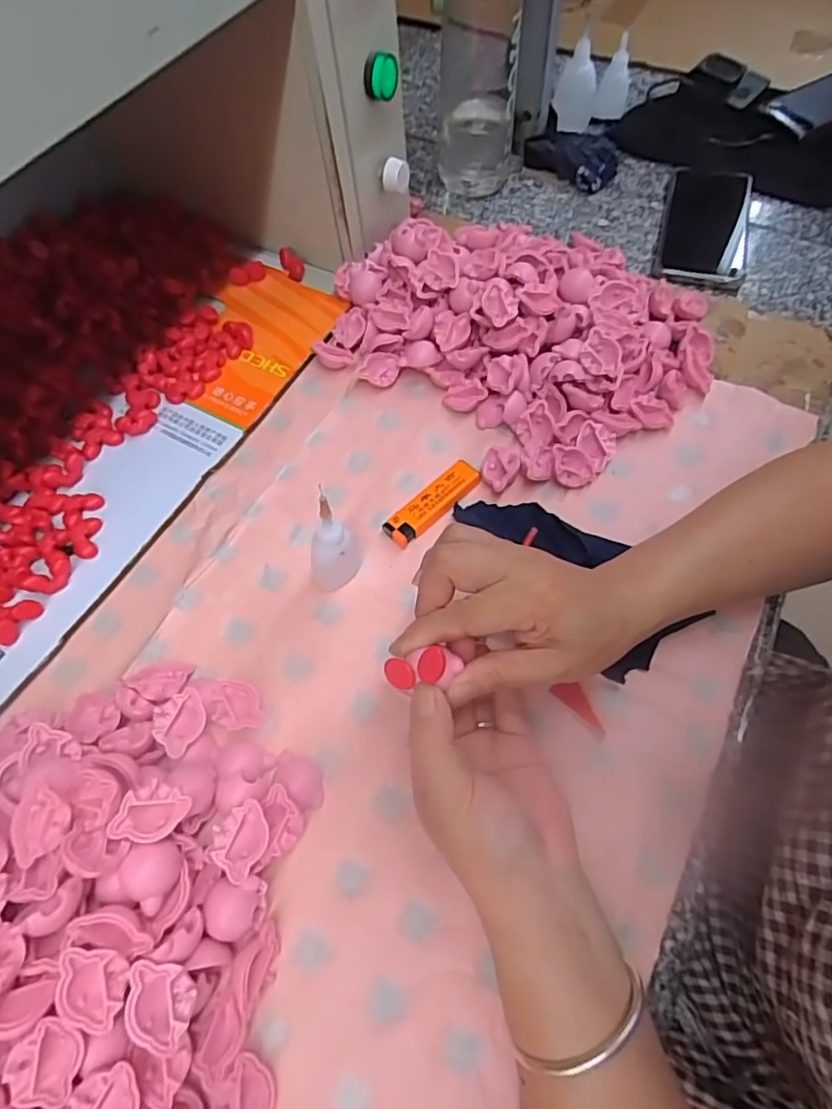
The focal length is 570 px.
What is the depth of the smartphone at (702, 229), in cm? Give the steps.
Edge pixels: (711, 172), (696, 284)
Real span across the view ~ 11.0 cm
Span in the image = sqrt((711 - 696)**2 + (284 - 172)**2) = 113 px
Depth = focal length * real span / span in the image = 570 * 11.0 / 113 = 55.5 cm
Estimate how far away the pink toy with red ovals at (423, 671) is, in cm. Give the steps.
Edge pixels: (386, 681), (461, 659)
Real span across the view ~ 3.8 cm
Span in the image = sqrt((461 - 386)**2 + (681 - 659)**2) = 78 px
Depth = focal length * real span / span in the image = 570 * 3.8 / 78 = 27.8 cm
